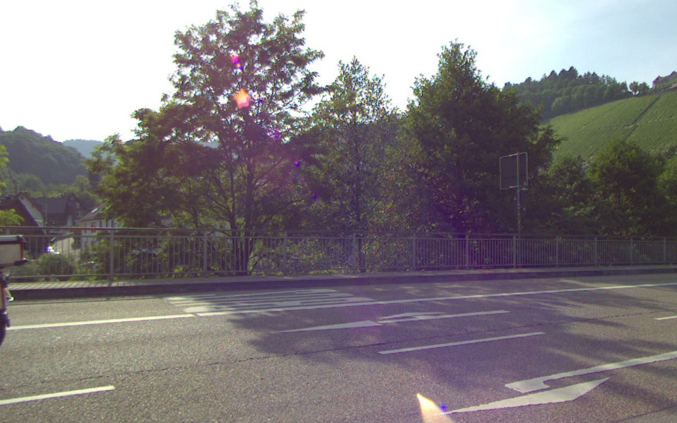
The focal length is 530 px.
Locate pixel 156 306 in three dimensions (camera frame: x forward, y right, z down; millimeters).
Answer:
(8987, -3131, 1565)

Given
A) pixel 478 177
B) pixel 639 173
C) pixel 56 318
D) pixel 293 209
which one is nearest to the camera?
pixel 56 318

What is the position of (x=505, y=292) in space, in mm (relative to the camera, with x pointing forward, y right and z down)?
(11980, 3794, 1781)

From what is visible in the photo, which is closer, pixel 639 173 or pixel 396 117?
pixel 396 117

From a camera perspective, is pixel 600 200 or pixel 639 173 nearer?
pixel 600 200

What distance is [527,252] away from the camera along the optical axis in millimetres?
24047

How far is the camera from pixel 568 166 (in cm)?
4286

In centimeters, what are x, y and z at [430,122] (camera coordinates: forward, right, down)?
(2721, 470, -438)

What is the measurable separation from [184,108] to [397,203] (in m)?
12.6

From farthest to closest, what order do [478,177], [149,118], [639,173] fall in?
[639,173] → [478,177] → [149,118]

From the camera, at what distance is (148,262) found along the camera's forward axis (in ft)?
61.1

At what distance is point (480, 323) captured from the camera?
26.9ft

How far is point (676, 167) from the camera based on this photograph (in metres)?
56.9

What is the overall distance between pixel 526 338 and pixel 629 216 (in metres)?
39.6

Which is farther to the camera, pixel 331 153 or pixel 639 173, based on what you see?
pixel 639 173

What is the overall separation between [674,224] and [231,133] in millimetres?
48576

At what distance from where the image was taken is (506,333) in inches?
296

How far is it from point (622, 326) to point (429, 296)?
3817 millimetres

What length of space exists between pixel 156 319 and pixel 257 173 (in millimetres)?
14637

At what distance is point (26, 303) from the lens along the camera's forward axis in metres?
5.66

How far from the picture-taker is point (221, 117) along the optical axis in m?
17.8

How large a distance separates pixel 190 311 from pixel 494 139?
65.1ft

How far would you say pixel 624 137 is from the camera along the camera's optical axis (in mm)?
52824
